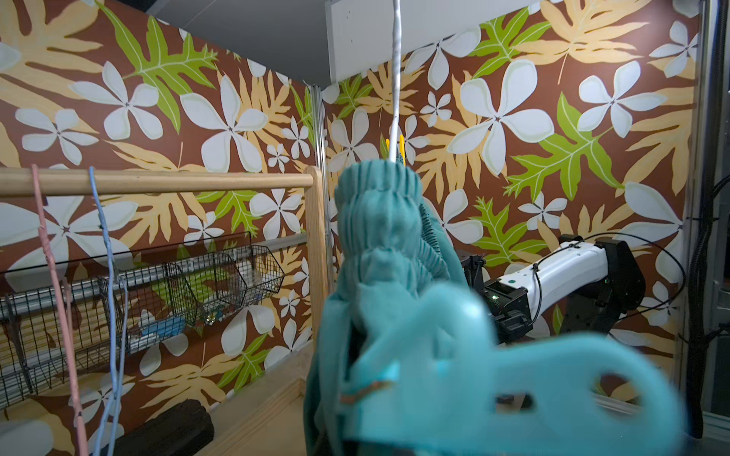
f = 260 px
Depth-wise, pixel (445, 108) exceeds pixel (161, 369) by 0.151m.
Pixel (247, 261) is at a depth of 0.789m.
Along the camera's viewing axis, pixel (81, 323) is 0.504m out.
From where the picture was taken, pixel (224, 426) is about 0.645m away.
